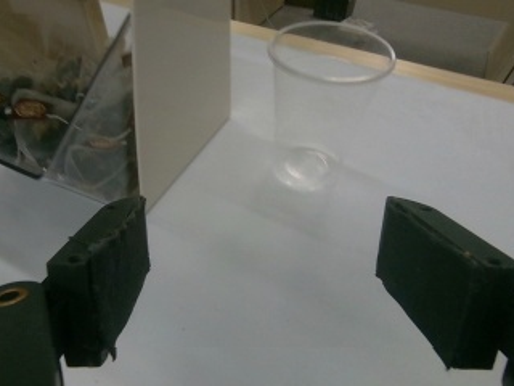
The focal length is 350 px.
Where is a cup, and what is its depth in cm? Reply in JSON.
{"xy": [334, 60], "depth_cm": 22.1}
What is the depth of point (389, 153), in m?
0.275
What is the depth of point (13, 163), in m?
0.160
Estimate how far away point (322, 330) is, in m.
0.185
